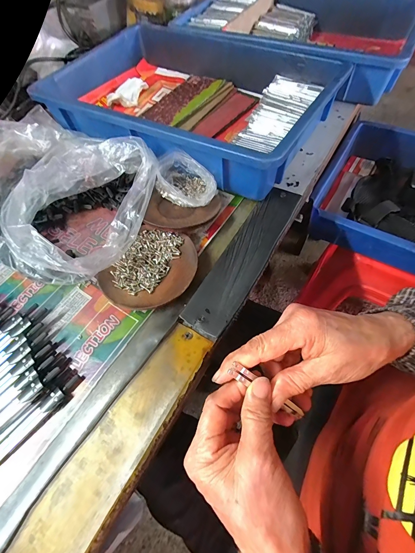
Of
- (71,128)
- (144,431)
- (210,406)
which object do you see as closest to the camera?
(210,406)

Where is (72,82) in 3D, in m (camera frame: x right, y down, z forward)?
(-0.234, -0.338, 0.467)

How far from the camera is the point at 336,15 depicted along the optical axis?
593 mm

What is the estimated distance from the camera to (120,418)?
247 mm

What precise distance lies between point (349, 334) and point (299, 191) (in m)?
0.247

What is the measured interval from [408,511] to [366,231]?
34.0 centimetres

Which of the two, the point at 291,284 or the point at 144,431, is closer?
the point at 144,431

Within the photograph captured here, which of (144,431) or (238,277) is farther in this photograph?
(238,277)

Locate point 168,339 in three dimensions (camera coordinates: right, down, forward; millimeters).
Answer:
(-41, 66, 282)

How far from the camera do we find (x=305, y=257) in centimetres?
108.6

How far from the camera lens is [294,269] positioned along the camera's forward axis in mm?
1069

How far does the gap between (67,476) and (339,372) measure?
9.47 inches

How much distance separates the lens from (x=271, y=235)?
0.337 meters

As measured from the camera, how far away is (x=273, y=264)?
1.054 meters

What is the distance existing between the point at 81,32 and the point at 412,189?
29.57 inches

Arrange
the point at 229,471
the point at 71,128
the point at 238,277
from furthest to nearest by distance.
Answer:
the point at 71,128 → the point at 238,277 → the point at 229,471

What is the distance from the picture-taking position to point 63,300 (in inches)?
12.44

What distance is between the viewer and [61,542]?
206 millimetres

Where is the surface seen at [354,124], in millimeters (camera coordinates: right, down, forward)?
(288, -299, 526)

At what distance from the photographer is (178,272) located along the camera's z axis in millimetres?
315

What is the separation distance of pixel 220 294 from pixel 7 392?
0.736ft

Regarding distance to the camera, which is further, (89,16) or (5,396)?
(89,16)

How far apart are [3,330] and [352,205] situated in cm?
55.3
